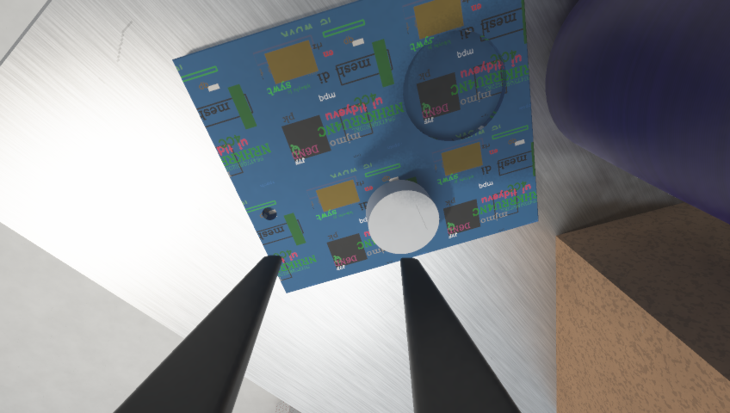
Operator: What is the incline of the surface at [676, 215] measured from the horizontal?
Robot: 90°
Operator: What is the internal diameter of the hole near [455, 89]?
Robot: 1.7 inches
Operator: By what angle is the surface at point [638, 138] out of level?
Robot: 87°
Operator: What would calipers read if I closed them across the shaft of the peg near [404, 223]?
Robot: 1.2 inches
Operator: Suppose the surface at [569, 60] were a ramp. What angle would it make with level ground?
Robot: 85°
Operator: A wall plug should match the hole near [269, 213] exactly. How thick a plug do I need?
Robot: 0.3 inches
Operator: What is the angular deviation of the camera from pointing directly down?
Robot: 25°
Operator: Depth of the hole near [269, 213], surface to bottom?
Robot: 0.2 inches
